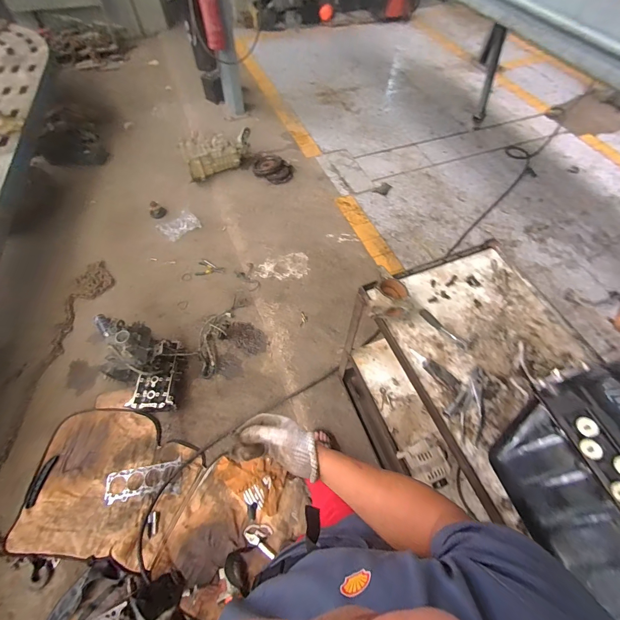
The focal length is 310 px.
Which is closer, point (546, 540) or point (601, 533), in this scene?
point (601, 533)

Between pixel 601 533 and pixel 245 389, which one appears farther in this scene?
pixel 245 389

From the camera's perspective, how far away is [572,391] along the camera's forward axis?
0.536 m

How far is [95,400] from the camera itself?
5.492 feet

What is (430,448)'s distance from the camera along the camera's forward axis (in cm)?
99.0

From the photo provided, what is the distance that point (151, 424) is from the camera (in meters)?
1.608

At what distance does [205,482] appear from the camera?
4.787 ft

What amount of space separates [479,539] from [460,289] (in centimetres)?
73.3

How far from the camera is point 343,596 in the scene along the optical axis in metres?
0.264

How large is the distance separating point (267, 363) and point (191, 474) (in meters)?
0.631

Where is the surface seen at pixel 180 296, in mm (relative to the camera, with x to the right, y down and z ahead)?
(-823, -85, 2002)

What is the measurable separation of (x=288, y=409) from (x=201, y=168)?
183.5 cm

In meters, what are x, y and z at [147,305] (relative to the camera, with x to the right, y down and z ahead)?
(-1.023, -0.030, 1.980)

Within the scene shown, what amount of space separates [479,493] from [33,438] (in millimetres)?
1981

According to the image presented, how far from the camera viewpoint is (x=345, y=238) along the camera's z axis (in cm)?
215.0

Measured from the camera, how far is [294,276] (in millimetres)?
1973

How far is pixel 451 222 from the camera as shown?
2279mm

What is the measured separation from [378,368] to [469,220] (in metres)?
1.623

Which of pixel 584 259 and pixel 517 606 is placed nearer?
pixel 517 606

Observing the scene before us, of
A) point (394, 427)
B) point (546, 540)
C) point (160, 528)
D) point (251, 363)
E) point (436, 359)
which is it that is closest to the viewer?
point (546, 540)

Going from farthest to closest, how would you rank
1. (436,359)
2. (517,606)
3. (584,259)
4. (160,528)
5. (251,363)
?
(584,259)
(251,363)
(160,528)
(436,359)
(517,606)

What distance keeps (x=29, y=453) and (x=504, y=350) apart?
2.109m

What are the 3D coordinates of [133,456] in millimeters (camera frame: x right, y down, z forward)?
(-862, 714, 1534)
